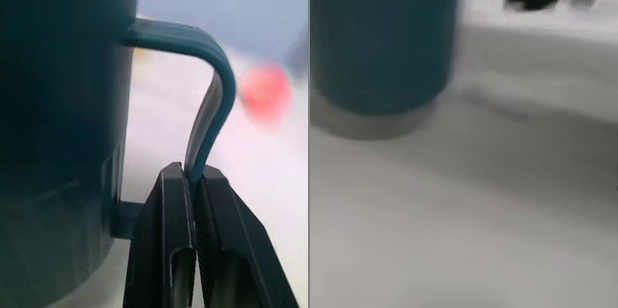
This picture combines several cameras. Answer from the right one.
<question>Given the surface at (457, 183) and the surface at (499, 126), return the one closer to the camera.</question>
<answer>surface at (457, 183)</answer>
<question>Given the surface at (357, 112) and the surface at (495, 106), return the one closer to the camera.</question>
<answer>surface at (357, 112)</answer>
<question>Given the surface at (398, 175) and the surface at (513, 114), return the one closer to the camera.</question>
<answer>surface at (398, 175)</answer>
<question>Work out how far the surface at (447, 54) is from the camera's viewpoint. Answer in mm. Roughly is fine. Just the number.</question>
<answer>251</answer>
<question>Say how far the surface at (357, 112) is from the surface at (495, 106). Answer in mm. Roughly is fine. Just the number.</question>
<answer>81</answer>
